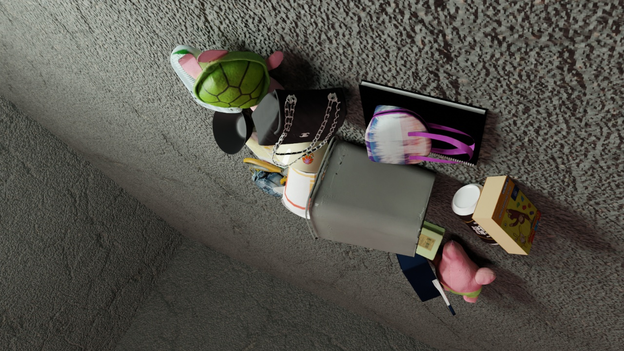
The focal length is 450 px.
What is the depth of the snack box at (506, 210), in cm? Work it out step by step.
Opposite edges: (482, 189), (532, 240)
Actual size ~ 13.1 cm
Apparent size = sqrt((532 - 482)**2 + (240 - 189)**2) = 71 px
Distance from the camera = focal length * actual size / apparent size = 450 * 13.1 / 71 = 83.0 cm
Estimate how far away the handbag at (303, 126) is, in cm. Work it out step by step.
Opposite edges: (252, 117), (345, 117)
Actual size ~ 16.5 cm
Apparent size = 345 - 252 = 93 px
Distance from the camera = focal length * actual size / apparent size = 450 * 16.5 / 93 = 79.8 cm
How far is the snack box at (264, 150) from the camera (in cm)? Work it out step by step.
Opposite edges: (249, 138), (282, 168)
Actual size ~ 11.5 cm
Apparent size = sqrt((282 - 249)**2 + (168 - 138)**2) = 45 px
Distance from the camera = focal length * actual size / apparent size = 450 * 11.5 / 45 = 115.0 cm
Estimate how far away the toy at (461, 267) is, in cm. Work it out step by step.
Opposite edges: (444, 244), (491, 282)
Actual size ~ 16.0 cm
Apparent size = sqrt((491 - 444)**2 + (282 - 244)**2) = 60 px
Distance from the camera = focal length * actual size / apparent size = 450 * 16.0 / 60 = 120.0 cm
